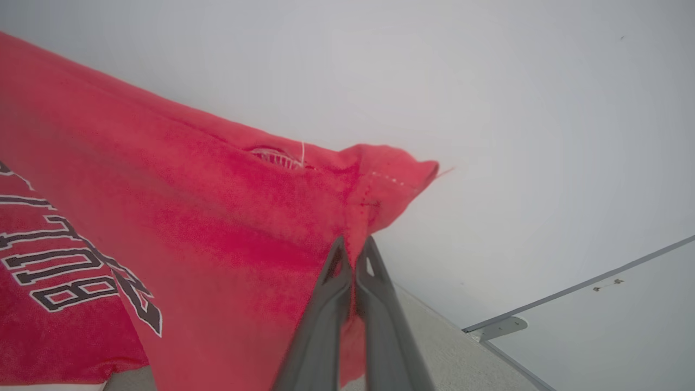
Prompt: Find the depth of pixel column 553, row 184.
Response: 0.338 m.

Prompt: How far from the camera would you say pixel column 592, row 49 is?
Response: 0.254 m.

Prompt: distance from camera to pixel column 521, row 145?
Response: 0.330 m.

Prompt: What is the direct line distance between pixel column 553, row 184 and pixel column 374, row 131?
Response: 0.247 m.

